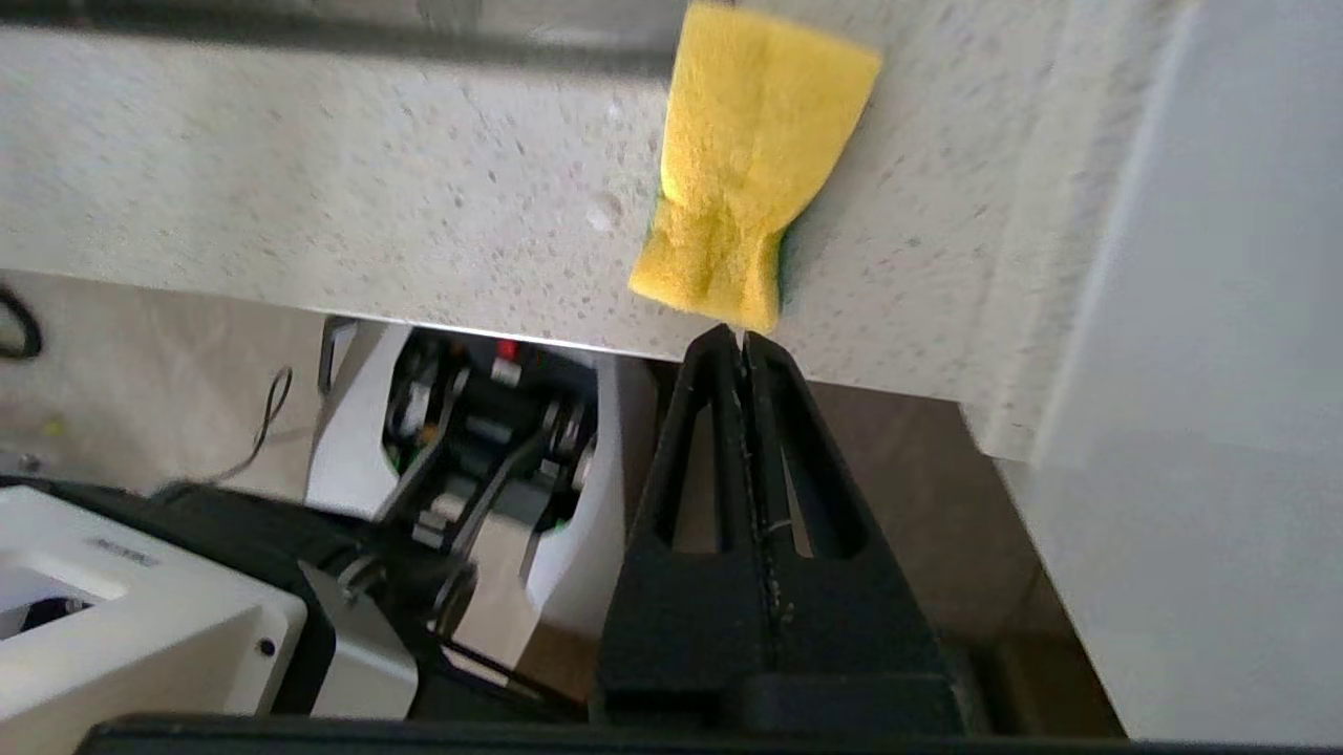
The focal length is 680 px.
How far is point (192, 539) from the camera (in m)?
0.45
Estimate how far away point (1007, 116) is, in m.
0.22
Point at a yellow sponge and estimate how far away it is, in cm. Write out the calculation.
Position in the image: (771, 80)
Endpoints: (663, 144), (818, 191)
Span in pixels = sqrt((818 - 663)^2 + (191 - 144)^2) = 162 px
Physical span ≈ 5.5 cm
Distance = focal length * physical span / span in pixels = 680 * 5.5 / 162 = 23.1 cm
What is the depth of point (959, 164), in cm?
23.3
